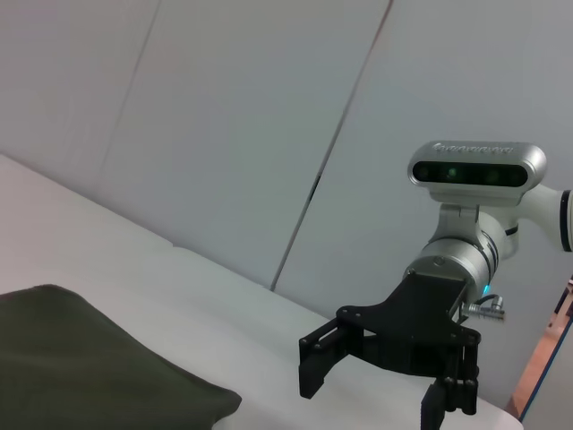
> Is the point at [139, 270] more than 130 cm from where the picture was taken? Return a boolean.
false
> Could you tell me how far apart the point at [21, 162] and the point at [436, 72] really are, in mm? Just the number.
765
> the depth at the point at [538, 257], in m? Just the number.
0.781
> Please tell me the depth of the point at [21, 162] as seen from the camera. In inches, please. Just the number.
41.0
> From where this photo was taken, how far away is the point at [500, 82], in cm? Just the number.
79.3
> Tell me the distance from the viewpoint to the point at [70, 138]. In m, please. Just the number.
1.012
